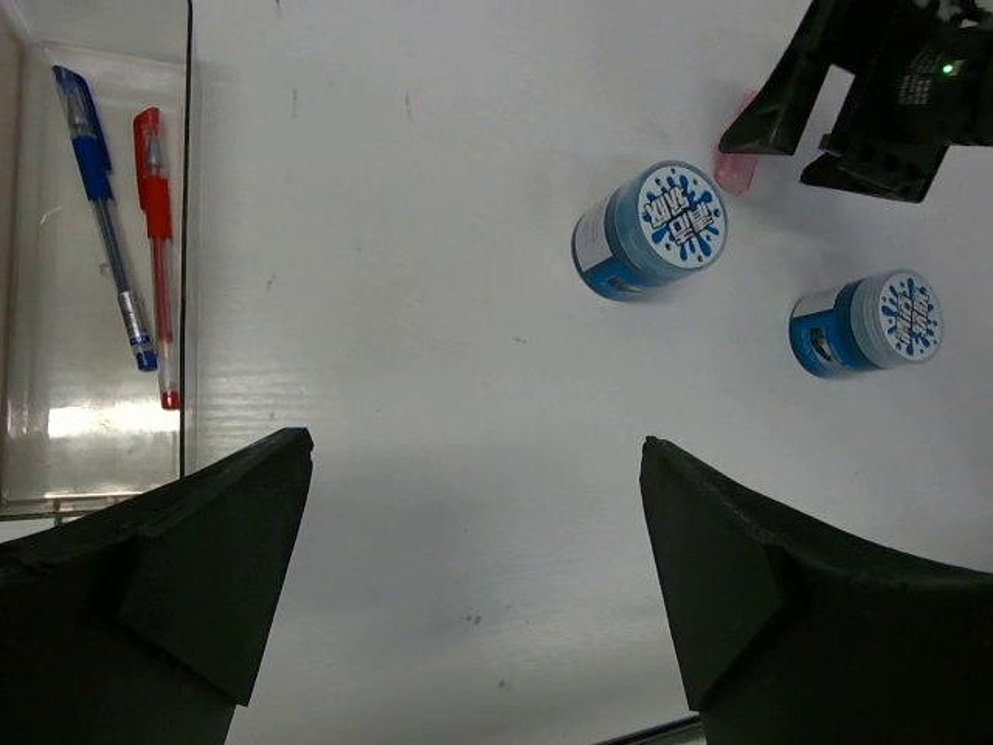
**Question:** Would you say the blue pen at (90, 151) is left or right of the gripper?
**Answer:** left

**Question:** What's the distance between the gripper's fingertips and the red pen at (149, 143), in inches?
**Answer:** 10.1 inches

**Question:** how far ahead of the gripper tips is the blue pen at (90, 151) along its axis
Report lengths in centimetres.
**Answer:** 17.9 centimetres

